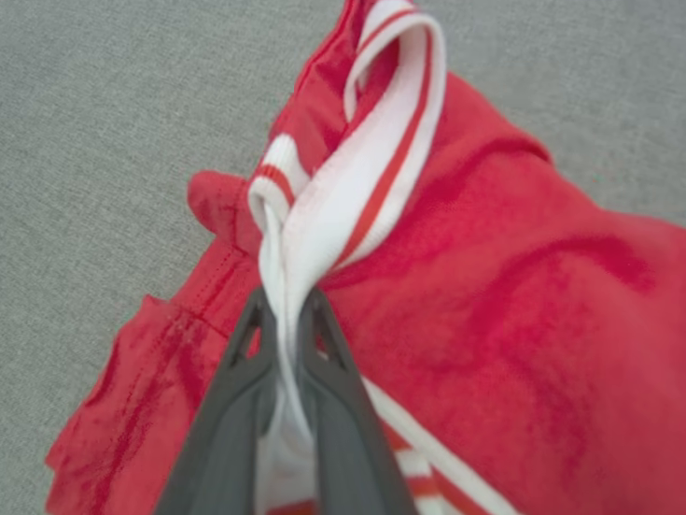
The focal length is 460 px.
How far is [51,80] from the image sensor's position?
0.21 metres

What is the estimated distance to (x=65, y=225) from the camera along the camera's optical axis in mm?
177

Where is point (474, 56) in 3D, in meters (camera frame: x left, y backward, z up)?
(-0.051, -0.188, 0.079)

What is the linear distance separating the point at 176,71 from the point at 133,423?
0.15 m

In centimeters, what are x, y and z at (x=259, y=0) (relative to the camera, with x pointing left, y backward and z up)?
(3.9, -21.3, 12.0)

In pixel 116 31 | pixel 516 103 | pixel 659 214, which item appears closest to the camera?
pixel 659 214

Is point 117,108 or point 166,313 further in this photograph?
point 117,108

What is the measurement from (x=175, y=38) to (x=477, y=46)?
0.13 metres

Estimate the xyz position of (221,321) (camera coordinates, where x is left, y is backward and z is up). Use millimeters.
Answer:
(41, -151, -21)

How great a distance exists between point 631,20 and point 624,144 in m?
0.06

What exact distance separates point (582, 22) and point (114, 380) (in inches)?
8.71

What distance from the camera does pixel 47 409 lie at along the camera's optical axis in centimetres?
15.4

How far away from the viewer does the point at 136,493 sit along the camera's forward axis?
0.433 feet

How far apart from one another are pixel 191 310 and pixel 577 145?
5.71 inches

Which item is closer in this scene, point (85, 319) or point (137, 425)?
point (137, 425)

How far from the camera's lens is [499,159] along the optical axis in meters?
0.14

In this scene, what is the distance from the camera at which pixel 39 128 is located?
7.75 inches

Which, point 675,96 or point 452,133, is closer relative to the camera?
point 452,133

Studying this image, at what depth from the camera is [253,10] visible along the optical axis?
0.21 metres

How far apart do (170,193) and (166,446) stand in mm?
95

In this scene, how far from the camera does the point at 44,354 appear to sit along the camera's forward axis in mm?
160

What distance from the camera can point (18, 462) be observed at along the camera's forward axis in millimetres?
149

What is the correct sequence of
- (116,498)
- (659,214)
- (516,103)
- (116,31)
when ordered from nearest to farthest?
(116,498)
(659,214)
(516,103)
(116,31)
